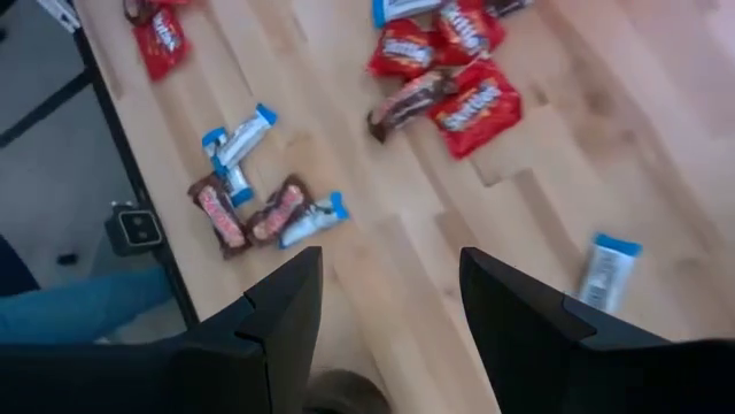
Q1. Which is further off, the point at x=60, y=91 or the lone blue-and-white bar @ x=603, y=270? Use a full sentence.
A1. Between the point at x=60, y=91 and the lone blue-and-white bar @ x=603, y=270, the greater distance from the camera belongs to the point at x=60, y=91.

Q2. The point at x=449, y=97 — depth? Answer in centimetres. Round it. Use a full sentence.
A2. In camera coordinates, the point at x=449, y=97 has a depth of 36 cm.

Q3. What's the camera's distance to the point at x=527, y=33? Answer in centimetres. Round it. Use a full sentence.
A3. Measured from the camera, the point at x=527, y=33 is 35 cm away.

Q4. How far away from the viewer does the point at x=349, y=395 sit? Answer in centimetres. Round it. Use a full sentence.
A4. From where the picture was taken, the point at x=349, y=395 is about 33 cm away.

